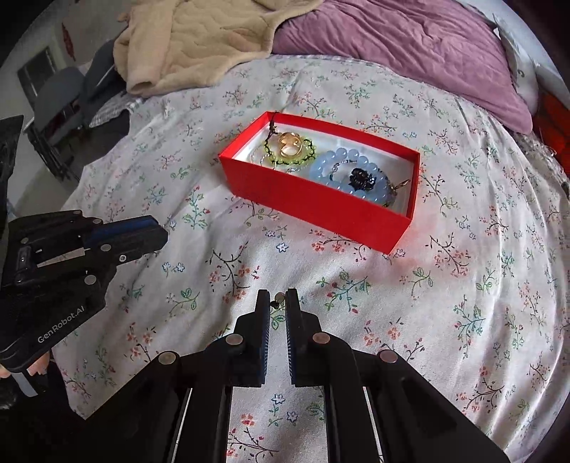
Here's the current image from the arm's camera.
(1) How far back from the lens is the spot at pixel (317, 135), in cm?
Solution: 21.7 cm
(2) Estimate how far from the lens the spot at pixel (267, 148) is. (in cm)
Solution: 21.1 cm
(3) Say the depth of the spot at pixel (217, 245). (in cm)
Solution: 20.6 cm
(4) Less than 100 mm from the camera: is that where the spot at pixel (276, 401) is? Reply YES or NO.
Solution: NO
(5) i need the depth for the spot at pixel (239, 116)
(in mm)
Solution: 320 mm
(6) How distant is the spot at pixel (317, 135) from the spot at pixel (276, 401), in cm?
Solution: 25.5 cm
